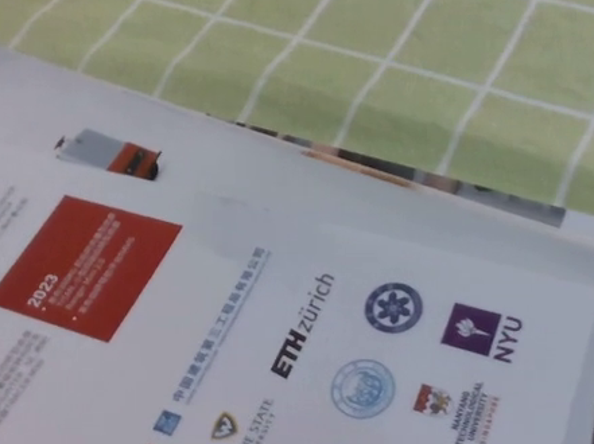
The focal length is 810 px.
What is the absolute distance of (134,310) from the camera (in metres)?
0.256

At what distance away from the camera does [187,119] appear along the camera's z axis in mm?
311

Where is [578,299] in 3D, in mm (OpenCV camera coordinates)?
(78, 21, 222)

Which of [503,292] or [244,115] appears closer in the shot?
[503,292]

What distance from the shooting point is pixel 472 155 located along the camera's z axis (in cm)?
28.3

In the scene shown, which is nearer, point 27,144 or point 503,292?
point 503,292

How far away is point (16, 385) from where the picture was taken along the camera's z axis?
0.250 m

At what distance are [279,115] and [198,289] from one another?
9.3 centimetres

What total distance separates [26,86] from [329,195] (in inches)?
6.04

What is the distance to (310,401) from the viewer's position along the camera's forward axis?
0.223m

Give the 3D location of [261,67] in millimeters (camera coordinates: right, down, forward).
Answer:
(-14, -63, 335)

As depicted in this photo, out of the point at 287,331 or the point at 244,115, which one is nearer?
the point at 287,331

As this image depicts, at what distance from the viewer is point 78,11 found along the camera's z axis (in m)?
0.385

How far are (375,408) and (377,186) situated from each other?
0.079 m

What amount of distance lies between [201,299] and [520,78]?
0.144 m

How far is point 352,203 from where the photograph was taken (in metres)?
0.264

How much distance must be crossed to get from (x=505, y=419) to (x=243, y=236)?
102 millimetres

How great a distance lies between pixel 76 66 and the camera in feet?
1.190

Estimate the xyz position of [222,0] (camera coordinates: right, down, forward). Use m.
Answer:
(-0.033, -0.099, 0.366)

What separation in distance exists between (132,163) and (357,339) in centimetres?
11.7

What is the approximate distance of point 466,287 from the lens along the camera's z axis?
0.232 meters
